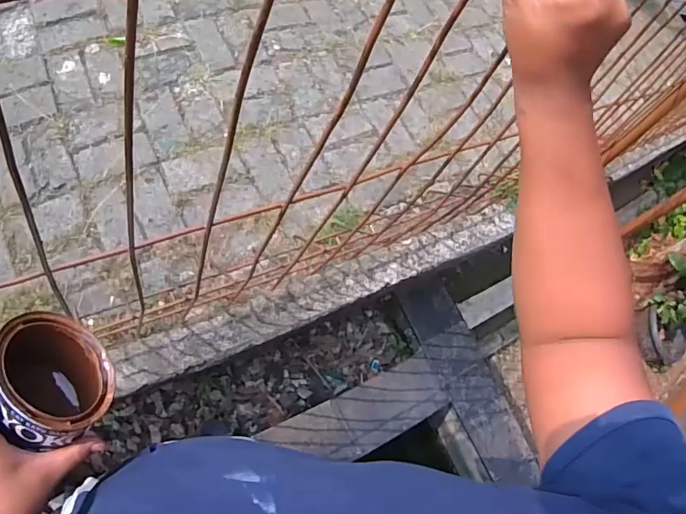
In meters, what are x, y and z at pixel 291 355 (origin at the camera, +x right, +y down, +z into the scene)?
(-0.161, 0.313, 1.616)

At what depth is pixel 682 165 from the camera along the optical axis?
9.933ft

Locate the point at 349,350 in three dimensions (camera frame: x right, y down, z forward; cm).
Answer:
(2.3, 30.8, 170.3)

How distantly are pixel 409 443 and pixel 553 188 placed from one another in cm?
171.3

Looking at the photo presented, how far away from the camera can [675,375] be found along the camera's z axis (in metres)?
2.651

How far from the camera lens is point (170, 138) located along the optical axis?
1251 millimetres

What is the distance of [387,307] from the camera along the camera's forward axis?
1.771 metres

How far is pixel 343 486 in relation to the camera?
29.6 centimetres

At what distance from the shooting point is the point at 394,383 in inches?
62.97

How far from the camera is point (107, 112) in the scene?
1.193 meters

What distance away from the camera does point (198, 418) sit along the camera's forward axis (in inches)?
56.03

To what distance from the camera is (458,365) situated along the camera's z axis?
65.92 inches

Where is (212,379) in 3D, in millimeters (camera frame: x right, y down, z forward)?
(-372, 360, 1450)
